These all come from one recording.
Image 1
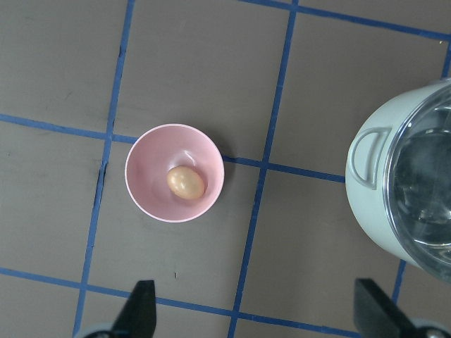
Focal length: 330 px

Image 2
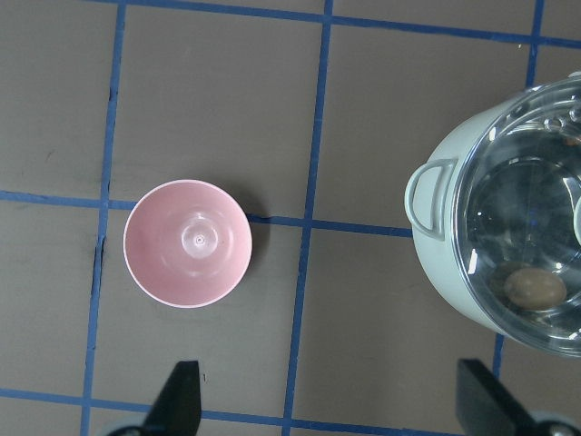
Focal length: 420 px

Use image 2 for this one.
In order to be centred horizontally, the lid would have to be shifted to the left.
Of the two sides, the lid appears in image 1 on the right.
